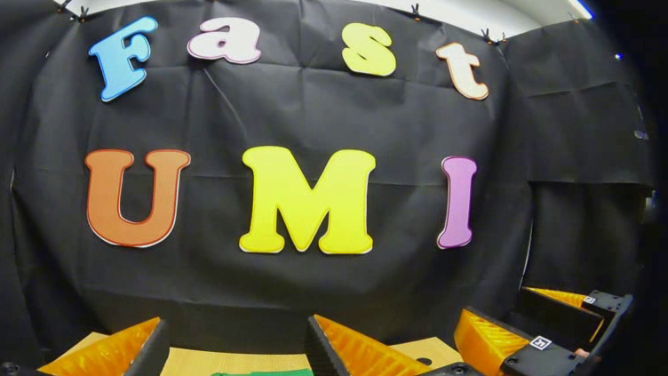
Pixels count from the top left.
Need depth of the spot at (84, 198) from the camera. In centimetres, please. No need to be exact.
54 cm
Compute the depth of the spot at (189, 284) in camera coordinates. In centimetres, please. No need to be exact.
58 cm
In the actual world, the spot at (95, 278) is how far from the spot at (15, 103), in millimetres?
679 mm
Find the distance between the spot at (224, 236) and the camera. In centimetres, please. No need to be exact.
63 cm
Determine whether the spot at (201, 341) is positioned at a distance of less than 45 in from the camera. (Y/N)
Y
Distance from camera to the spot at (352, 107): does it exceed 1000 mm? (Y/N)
N
